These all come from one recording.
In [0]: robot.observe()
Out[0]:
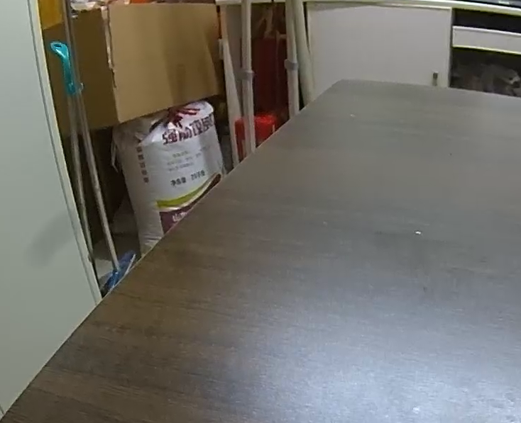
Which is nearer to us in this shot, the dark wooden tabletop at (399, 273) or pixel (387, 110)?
dark wooden tabletop at (399, 273)
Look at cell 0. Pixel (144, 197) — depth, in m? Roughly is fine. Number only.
1.60
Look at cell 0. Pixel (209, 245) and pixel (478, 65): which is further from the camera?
pixel (478, 65)
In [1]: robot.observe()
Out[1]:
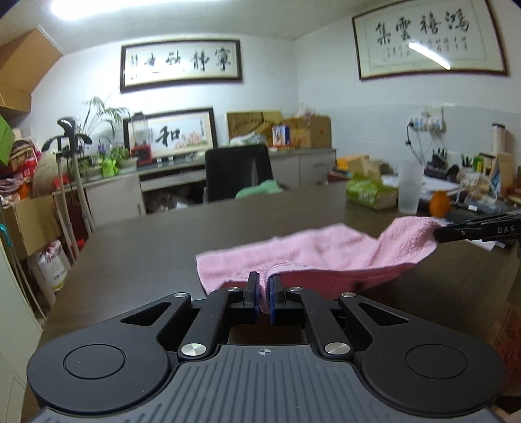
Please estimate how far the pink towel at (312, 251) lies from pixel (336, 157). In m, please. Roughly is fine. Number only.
1.99
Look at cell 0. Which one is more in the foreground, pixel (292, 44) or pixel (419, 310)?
pixel (419, 310)
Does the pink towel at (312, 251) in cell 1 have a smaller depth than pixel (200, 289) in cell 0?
Nope
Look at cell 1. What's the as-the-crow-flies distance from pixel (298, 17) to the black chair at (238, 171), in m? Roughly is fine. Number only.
1.60
